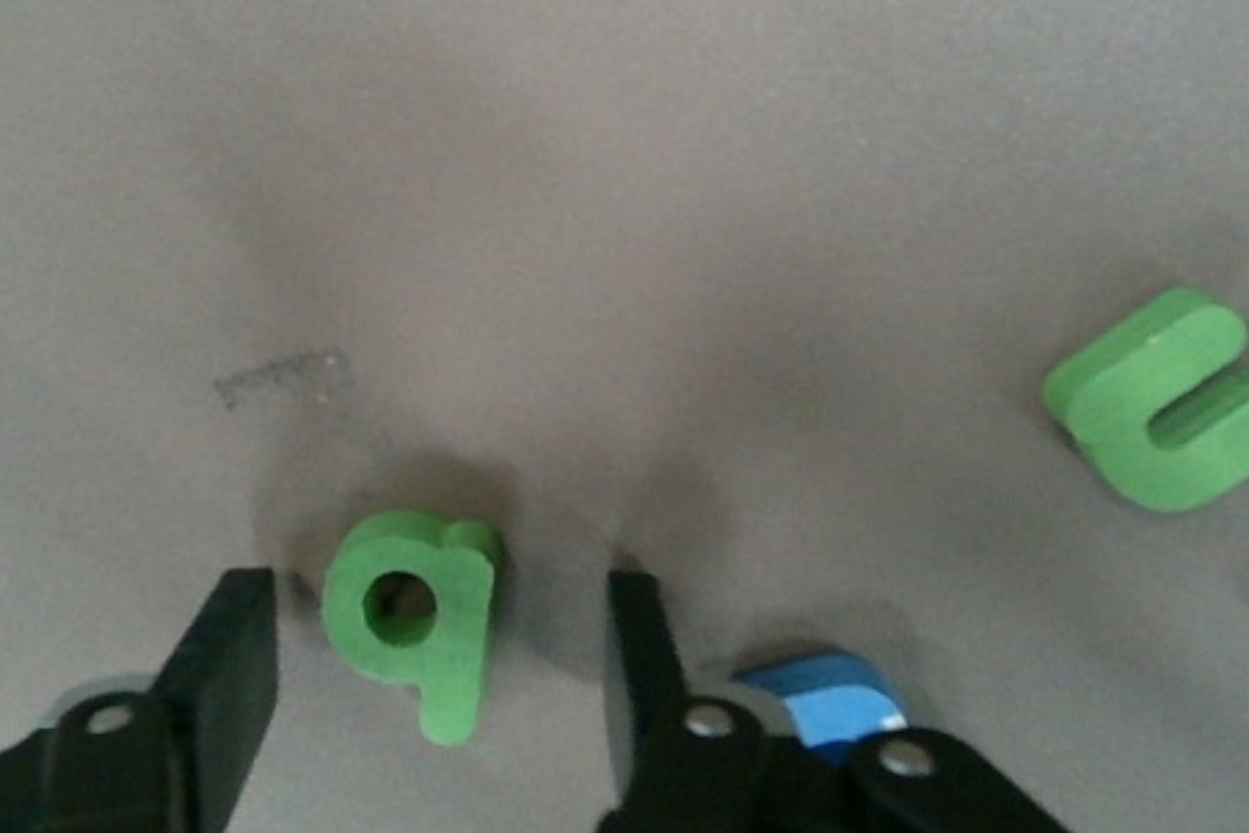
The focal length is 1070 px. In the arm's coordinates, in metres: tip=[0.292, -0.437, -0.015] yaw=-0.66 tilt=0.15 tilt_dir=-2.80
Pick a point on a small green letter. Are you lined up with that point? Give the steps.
Small green letter: at (412, 577)
Spot straight below the gripper: (435, 669)
Error right in the picture ≈ -0.001 m
Error up in the picture ≈ 0.018 m
Picture right, in the arm's axes = (cos(yaw), sin(yaw)) = (cos(-0.66), sin(-0.66)) = (0.790, -0.613)
Picture up, in the arm's axes = (-sin(yaw), cos(yaw)) = (0.613, 0.790)
Move = error right × picture right + error up × picture up = -0.001 × (0.790, -0.613) + 0.018 × (0.613, 0.790) = (0.010, 0.015) m
Target = tip + move = (0.292, -0.437) + (0.010, 0.015) = (0.302, -0.422) m
Length of the move = √(0.010² + 0.015²) = 0.018 m
Lined up (within 0.02 m)? 0.018 < 0.02, so yes
